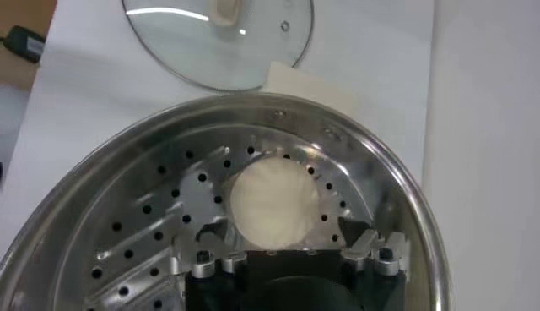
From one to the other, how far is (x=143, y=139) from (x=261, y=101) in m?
0.085

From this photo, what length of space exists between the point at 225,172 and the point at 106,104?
225 mm

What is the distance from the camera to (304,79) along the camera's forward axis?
22.2 centimetres

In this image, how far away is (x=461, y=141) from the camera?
1.510ft

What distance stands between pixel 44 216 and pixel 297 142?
0.182m

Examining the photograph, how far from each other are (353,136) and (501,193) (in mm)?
392

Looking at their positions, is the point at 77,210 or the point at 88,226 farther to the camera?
the point at 88,226

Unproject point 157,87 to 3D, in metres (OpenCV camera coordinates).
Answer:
(-0.157, -0.100, 0.378)

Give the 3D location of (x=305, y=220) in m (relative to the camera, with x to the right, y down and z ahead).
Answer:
(0.029, 0.053, 0.247)

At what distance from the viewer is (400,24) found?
0.514 metres

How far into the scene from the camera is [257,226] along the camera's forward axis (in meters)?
0.241

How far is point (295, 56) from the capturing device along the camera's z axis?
1.445ft

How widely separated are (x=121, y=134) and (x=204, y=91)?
0.834 feet

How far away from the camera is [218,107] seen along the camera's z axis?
176mm

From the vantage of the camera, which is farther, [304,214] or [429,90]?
[429,90]

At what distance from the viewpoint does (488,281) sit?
45.8 cm

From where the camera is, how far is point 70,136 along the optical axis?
1.127 feet

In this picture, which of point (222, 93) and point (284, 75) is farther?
point (222, 93)

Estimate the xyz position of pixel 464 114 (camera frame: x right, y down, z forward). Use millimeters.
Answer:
(324, -78, 464)

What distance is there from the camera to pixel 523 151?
44.3cm

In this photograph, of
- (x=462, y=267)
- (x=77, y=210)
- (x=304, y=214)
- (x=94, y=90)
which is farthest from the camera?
(x=462, y=267)

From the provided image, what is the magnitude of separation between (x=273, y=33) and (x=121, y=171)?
12.83 inches

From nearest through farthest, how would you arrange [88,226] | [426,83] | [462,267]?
1. [88,226]
2. [462,267]
3. [426,83]
